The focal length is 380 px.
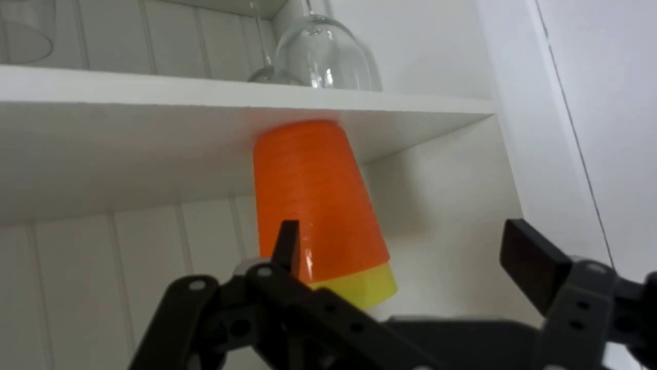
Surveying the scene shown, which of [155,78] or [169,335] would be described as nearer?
[169,335]

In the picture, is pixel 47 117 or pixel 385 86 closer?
pixel 47 117

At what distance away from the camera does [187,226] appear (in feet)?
1.412

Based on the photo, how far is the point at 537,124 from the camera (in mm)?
432

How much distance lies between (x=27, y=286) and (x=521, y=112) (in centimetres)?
53.4

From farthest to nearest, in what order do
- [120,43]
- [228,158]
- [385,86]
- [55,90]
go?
[120,43] > [385,86] > [228,158] > [55,90]

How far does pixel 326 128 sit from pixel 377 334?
0.145m

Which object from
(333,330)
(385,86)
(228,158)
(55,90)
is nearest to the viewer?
(333,330)

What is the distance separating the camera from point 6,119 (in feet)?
0.431

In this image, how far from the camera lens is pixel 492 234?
306 millimetres

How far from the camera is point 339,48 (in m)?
0.358

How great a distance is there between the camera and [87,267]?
0.363m

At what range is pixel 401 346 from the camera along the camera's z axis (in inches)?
2.99

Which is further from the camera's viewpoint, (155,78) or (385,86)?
(385,86)

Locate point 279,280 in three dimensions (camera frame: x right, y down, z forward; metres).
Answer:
(-0.015, 0.028, 0.112)

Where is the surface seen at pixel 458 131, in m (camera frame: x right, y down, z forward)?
(0.108, -0.048, 0.320)

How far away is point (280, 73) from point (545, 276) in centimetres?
33.7

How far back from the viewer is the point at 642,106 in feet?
1.189

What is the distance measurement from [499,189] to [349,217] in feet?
0.531

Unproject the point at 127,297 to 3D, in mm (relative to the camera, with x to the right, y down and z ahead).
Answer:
(-204, 109, 377)

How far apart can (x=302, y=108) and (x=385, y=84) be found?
210mm

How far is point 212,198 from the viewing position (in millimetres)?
444

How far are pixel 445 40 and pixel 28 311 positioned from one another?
43.0cm
